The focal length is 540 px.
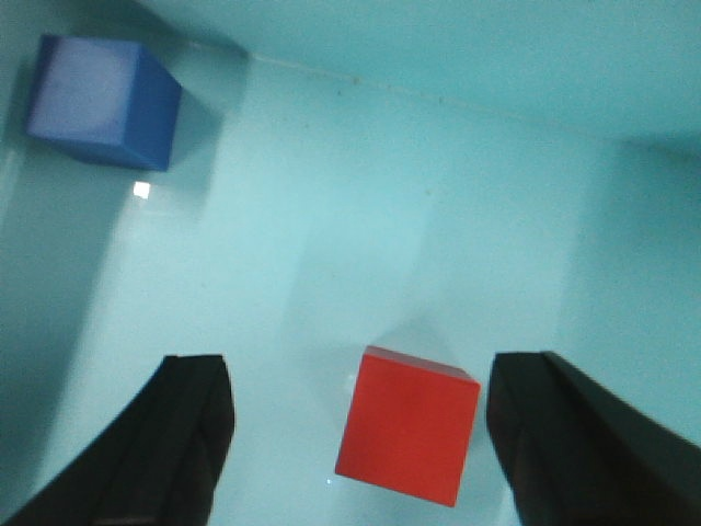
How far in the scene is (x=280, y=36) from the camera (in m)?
0.19

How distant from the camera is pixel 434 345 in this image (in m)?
0.19

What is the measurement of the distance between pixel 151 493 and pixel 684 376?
7.22 inches

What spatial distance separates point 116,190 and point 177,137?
0.102 ft

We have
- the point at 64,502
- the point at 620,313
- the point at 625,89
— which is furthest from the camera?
the point at 620,313

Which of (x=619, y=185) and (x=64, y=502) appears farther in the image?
(x=619, y=185)

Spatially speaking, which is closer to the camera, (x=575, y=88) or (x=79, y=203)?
(x=575, y=88)

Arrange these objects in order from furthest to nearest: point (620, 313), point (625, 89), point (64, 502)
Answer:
point (620, 313) > point (625, 89) > point (64, 502)

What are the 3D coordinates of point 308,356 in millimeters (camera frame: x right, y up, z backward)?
(-16, -41, -196)

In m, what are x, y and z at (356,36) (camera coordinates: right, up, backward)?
(0.002, 0.069, -0.180)

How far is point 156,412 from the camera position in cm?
9.2

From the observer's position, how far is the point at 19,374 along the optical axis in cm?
20.3

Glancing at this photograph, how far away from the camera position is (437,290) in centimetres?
19.7

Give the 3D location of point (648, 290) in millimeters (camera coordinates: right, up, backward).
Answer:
(105, -17, -193)

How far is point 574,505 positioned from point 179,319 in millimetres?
159

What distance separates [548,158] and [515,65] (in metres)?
0.04

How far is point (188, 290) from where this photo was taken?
0.664 feet

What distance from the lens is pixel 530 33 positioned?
0.15 m

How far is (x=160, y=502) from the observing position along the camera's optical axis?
7.4 centimetres

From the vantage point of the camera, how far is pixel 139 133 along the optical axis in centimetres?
18.4

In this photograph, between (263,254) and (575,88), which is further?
(263,254)

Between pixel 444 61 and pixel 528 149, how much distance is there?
0.159 feet

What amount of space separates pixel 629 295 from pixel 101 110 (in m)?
0.19
